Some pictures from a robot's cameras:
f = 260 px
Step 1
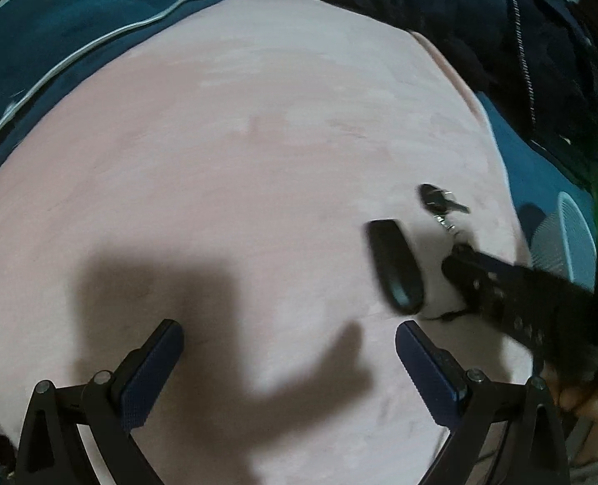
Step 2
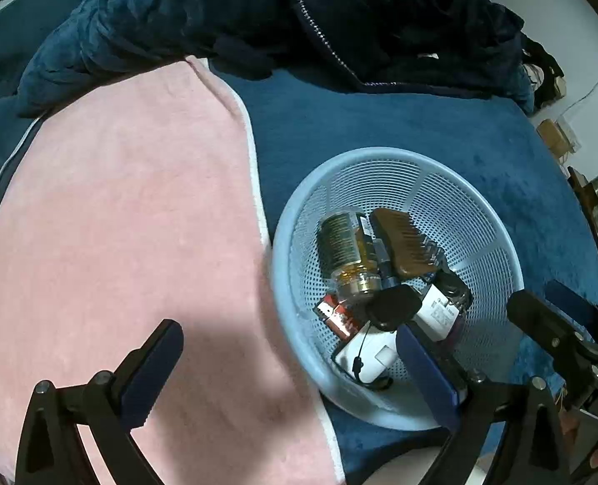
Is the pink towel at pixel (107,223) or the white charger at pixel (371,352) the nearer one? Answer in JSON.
{"answer": "white charger"}
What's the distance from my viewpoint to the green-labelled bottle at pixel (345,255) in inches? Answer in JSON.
{"answer_in": 7.4}
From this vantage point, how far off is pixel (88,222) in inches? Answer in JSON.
{"answer_in": 7.8}
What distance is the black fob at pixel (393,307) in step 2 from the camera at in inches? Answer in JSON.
{"answer_in": 6.7}
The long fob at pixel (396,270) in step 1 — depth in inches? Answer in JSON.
{"answer_in": 5.0}
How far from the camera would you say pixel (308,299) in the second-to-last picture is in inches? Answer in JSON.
{"answer_in": 4.8}
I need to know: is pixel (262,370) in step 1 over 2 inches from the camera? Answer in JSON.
{"answer": true}
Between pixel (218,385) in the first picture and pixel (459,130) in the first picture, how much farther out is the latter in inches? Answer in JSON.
{"answer_in": 5.0}
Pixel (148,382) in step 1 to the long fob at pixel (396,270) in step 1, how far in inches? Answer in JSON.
{"answer_in": 4.9}
